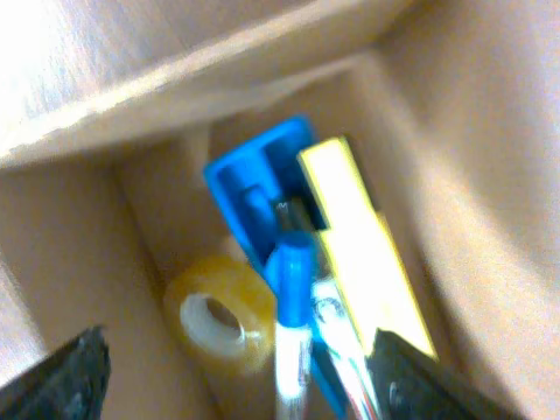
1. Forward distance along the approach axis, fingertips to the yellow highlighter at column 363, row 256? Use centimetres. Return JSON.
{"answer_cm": 6.2}
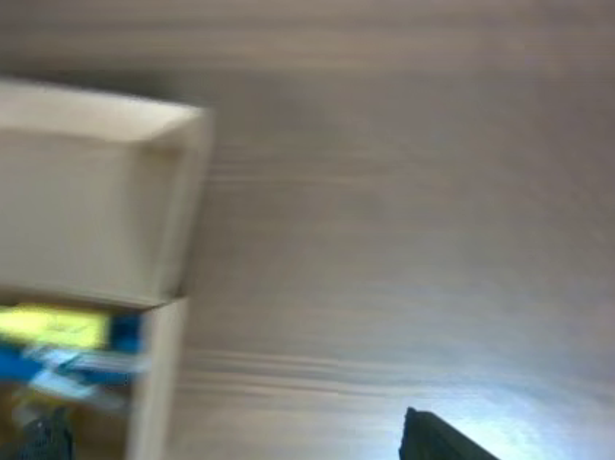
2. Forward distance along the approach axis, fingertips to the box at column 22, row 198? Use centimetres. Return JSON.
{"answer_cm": 24.5}
